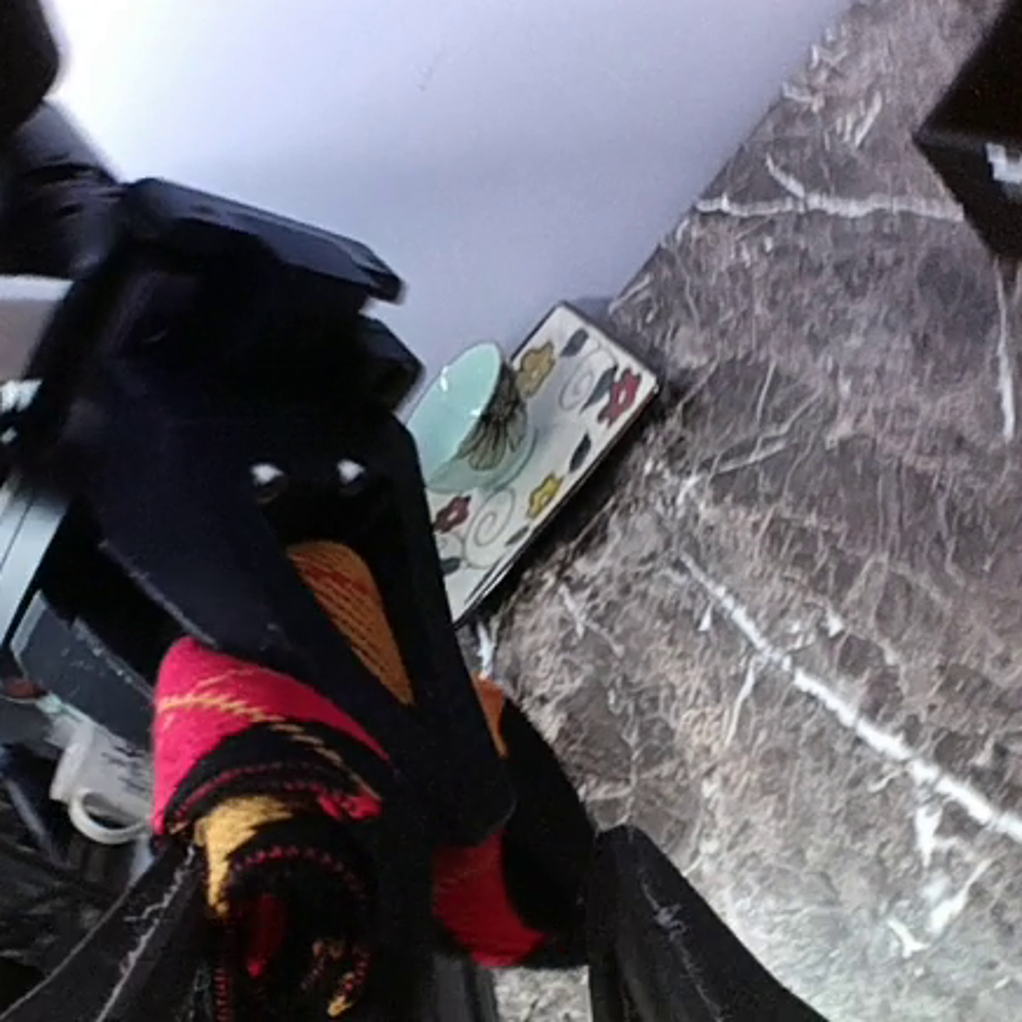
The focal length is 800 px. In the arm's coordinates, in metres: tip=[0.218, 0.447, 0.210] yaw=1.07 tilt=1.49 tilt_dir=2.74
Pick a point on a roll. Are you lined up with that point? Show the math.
Roll: at (242, 727)
Going straight down, the gripper lands at: (407, 868)
Offset right in the picture ≈ 0.001 m
Offset up in the picture ≈ 0.011 m
Picture right, in the arm's axes = (cos(yaw), sin(yaw)) = (cos(1.07), sin(1.07)) = (0.480, 0.877)
Picture up, in the arm's axes = (-sin(yaw), cos(yaw)) = (-0.877, 0.480)
Move = offset right × picture right + offset up × picture up = 0.001 × (0.480, 0.877) + 0.011 × (-0.877, 0.480) = (-0.009, 0.006) m
Goal = tip + move = (0.218, 0.447) + (-0.009, 0.006) = (0.209, 0.453) m
Distance to move = √((-0.009)² + 0.006²) = 0.011 m
Lined up (within 0.02 m)? 0.011 < 0.02, so yes
